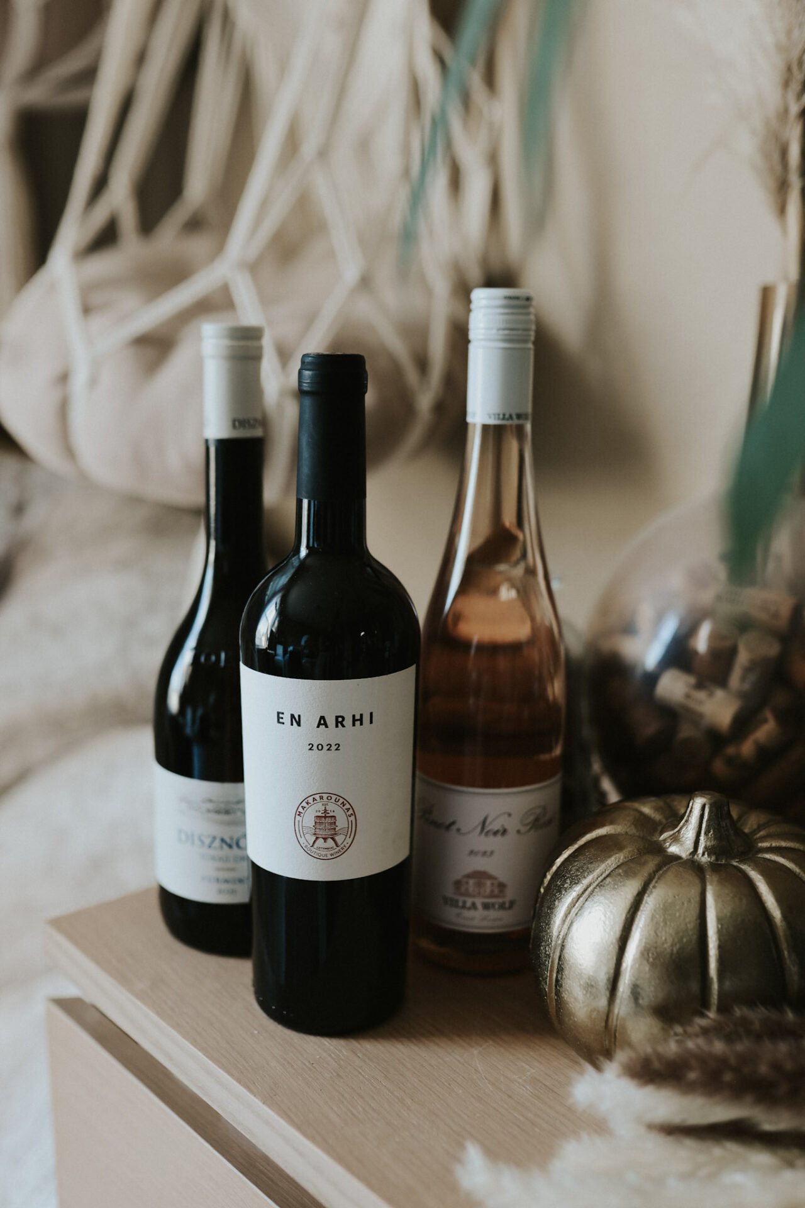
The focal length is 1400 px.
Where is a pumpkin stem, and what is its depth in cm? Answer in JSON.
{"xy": [707, 831], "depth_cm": 58.9}
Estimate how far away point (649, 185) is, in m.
0.807
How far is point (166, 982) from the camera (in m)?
0.683
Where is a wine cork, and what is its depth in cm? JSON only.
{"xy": [698, 701], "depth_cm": 69.7}
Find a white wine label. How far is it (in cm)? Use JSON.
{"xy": [327, 772], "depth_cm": 60.5}
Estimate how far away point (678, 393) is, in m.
0.814
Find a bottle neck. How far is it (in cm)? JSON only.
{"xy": [331, 474], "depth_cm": 59.6}
